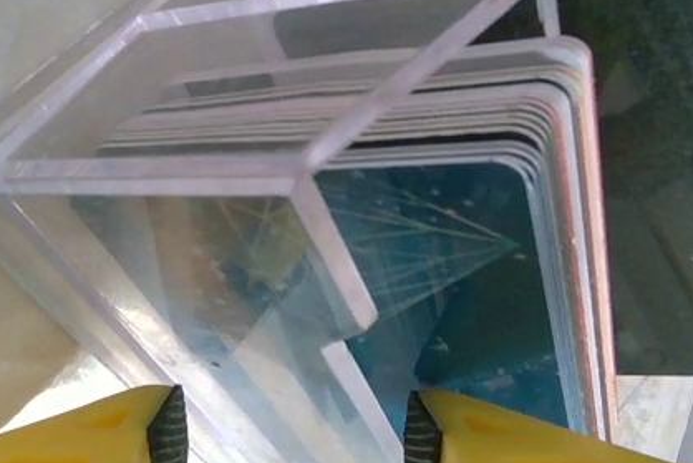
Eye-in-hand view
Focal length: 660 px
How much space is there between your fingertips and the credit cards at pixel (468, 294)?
around 1.5 inches
